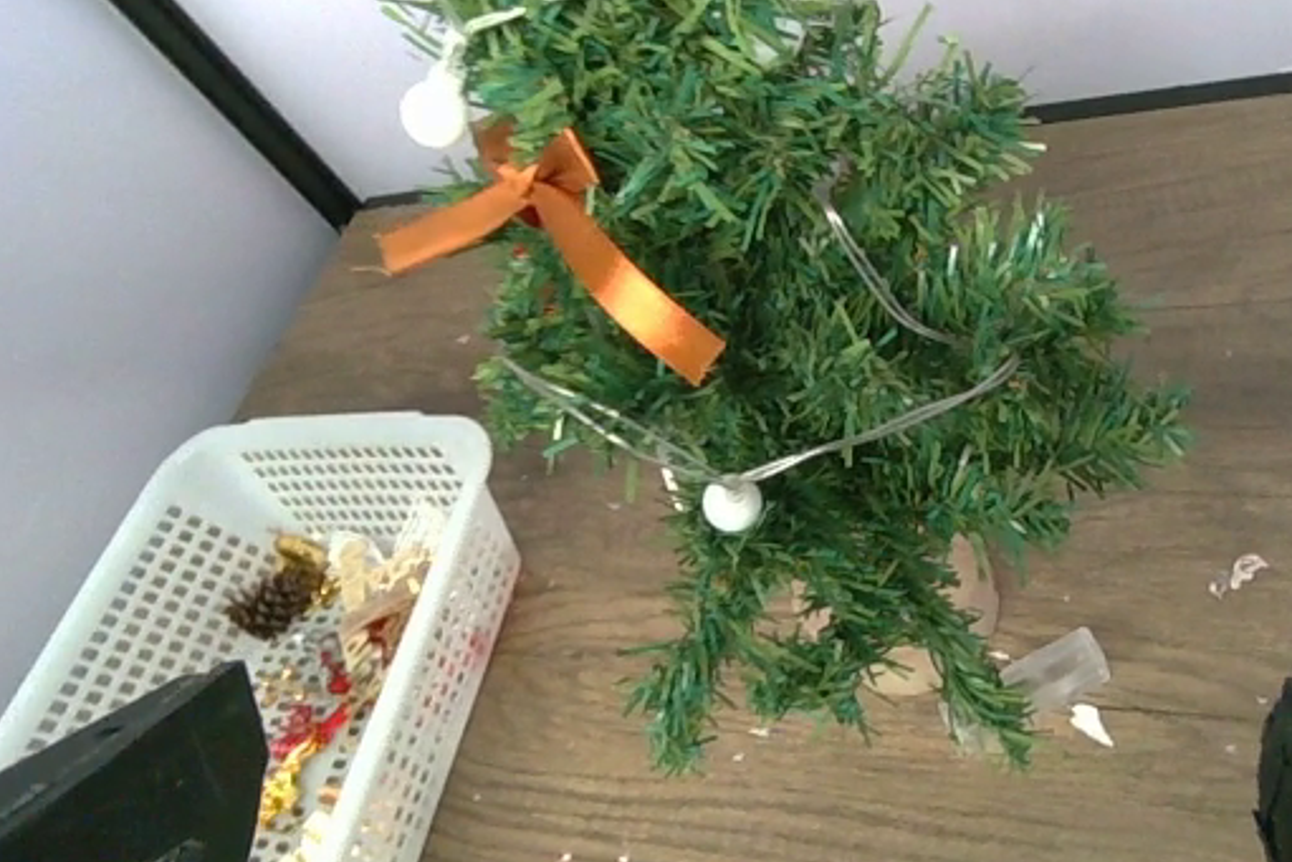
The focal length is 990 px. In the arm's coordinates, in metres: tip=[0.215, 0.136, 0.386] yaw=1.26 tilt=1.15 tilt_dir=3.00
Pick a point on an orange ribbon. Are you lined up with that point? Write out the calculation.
Orange ribbon: pixel (547, 188)
Going straight down, the gripper lands: below the picture
Error right in the picture ≈ -0.077 m
Error up in the picture ≈ 0.154 m
Picture right, in the arm's axes = (cos(yaw), sin(yaw)) = (cos(1.26), sin(1.26)) = (0.306, 0.952)
Picture up, in the arm's axes = (-sin(yaw), cos(yaw)) = (-0.952, 0.306)
Move = error right · picture right + error up · picture up = -0.077 · (0.306, 0.952) + 0.154 · (-0.952, 0.306) = (-0.170, -0.026) m
Goal = tip + move = (0.215, 0.136) + (-0.170, -0.026) = (0.045, 0.110) m
Distance to move = √((-0.170)² + (-0.026)²) = 0.172 m
Lined up (within 0.02 m)? 0.172 ≥ 0.02, so no
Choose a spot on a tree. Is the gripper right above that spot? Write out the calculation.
Tree: pixel (726, 87)
Going straight down, the gripper lands: below the picture
Error right in the picture ≈ -0.031 m
Error up in the picture ≈ 0.175 m
Picture right, in the arm's axes = (cos(yaw), sin(yaw)) = (cos(1.26), sin(1.26)) = (0.306, 0.952)
Picture up, in the arm's axes = (-sin(yaw), cos(yaw)) = (-0.952, 0.306)
Move = error right · picture right + error up · picture up = -0.031 · (0.306, 0.952) + 0.175 · (-0.952, 0.306) = (-0.176, 0.024) m
Goal = tip + move = (0.215, 0.136) + (-0.176, 0.024) = (0.039, 0.160) m
Distance to move = √((-0.176)² + 0.024²) = 0.178 m
Lined up (within 0.02 m)? 0.178 ≥ 0.02, so no
